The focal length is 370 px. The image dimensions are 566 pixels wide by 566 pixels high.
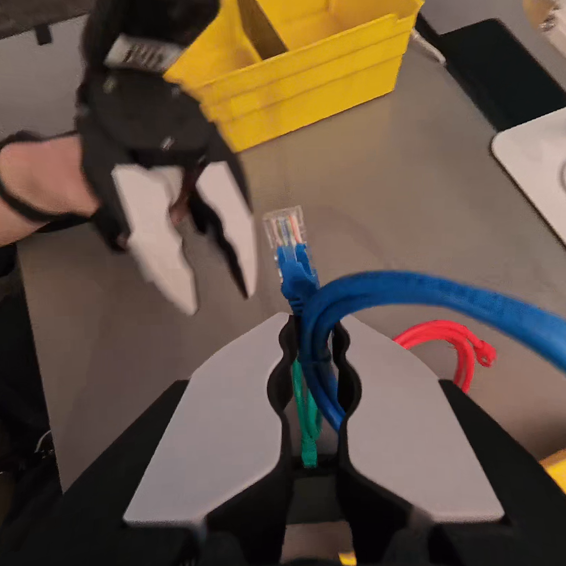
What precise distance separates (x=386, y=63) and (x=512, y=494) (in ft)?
1.666

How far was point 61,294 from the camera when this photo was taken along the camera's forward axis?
1.397 ft

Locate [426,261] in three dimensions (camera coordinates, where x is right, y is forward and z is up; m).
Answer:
(0.158, 0.394, 0.021)

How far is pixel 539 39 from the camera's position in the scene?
53.3 centimetres

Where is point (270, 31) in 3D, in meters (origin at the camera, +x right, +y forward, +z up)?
(-0.009, 0.472, 0.277)

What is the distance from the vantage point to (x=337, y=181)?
0.458m

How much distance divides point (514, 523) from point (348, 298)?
0.063m

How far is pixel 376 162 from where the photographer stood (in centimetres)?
46.5

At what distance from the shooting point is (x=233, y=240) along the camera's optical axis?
10.24 inches

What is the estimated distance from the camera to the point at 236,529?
0.207 feet

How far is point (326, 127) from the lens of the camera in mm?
499

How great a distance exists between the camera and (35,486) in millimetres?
453

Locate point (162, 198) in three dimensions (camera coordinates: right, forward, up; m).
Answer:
(-0.071, 0.246, 0.048)

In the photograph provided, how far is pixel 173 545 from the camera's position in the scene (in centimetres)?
5.6

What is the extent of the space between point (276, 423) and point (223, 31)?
2.010 ft

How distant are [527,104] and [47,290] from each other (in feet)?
2.018
